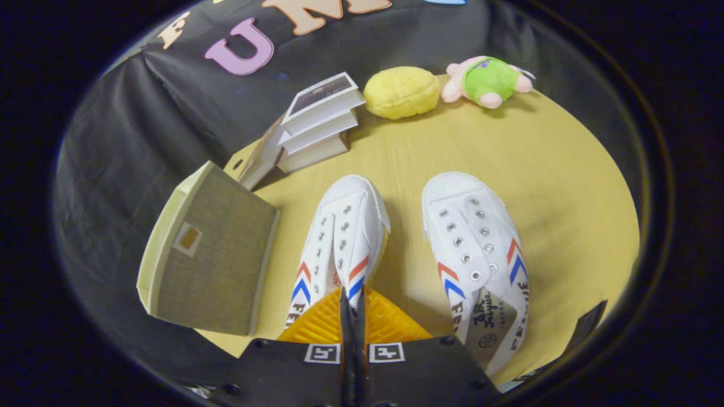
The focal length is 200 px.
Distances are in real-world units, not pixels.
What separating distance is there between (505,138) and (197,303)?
53.0 centimetres

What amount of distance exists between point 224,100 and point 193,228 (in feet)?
2.842

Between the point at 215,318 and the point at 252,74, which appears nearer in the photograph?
the point at 215,318

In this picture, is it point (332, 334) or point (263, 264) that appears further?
point (263, 264)

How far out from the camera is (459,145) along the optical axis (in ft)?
0.938

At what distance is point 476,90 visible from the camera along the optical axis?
26.7 centimetres

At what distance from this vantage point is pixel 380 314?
102 millimetres

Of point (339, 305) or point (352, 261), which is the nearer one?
point (339, 305)

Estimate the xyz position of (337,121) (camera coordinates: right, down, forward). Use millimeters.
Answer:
(-43, -176, 348)

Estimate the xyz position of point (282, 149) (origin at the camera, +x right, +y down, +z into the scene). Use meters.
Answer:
(-0.175, -0.140, 0.415)

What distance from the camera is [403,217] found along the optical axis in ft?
0.843

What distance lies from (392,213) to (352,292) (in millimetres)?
161

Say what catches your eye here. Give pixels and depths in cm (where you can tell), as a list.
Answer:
- yellow table [547,166]
- yellow plush [401,92]: 31.2 cm
- olive fabric storage box [210,259]: 20.9 cm

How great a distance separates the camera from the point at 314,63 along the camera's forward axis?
587 mm

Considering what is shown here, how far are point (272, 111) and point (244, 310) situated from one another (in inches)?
34.80

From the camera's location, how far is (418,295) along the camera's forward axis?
0.191 m

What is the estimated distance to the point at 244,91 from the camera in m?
0.654

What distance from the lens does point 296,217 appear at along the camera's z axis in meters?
0.334
